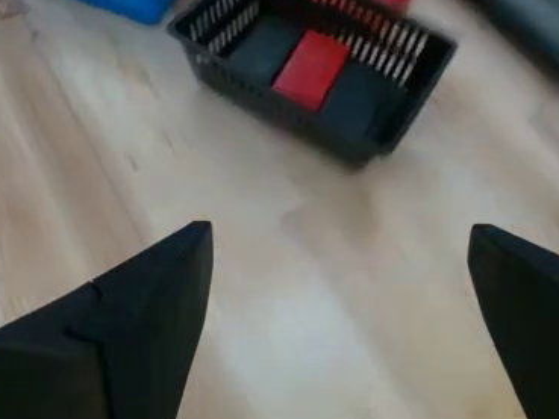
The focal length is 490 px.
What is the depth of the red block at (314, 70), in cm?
34.3
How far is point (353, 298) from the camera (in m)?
0.279
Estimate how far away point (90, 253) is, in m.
0.274
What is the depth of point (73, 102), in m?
0.325
